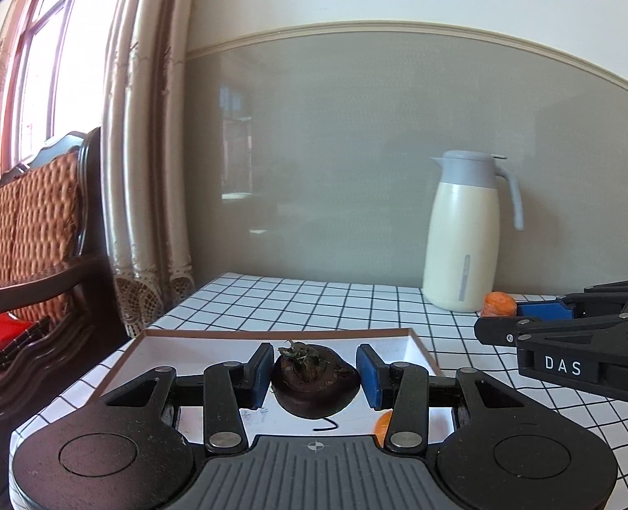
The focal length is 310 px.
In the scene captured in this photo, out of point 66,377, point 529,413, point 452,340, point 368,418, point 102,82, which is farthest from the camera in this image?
point 102,82

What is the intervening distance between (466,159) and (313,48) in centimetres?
39.9

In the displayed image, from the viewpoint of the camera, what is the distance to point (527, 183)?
522 millimetres

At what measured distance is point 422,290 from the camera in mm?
556

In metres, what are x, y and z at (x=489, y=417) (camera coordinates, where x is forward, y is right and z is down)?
(0.060, 0.044, 0.040)

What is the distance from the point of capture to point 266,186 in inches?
25.76

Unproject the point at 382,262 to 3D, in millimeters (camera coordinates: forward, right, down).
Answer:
(633, 143, 15)

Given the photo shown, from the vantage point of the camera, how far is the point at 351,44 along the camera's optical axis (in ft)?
1.774

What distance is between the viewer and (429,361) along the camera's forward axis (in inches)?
11.45

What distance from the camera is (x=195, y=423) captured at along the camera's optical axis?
0.248 metres

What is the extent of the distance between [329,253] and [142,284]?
416 mm

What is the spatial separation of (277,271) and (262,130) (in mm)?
317

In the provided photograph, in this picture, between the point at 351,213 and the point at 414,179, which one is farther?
the point at 351,213

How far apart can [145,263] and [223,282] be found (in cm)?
18.2

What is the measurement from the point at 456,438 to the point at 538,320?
123 millimetres

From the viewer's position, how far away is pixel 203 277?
2.425ft

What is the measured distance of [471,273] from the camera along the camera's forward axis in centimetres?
46.1

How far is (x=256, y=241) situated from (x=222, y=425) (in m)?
0.635

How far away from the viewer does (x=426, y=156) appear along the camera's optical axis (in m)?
0.566

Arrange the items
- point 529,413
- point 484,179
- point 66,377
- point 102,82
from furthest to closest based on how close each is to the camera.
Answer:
1. point 102,82
2. point 66,377
3. point 484,179
4. point 529,413

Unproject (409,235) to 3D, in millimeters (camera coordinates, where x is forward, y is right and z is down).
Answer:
(609, 194, -42)

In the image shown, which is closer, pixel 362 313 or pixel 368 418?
pixel 368 418
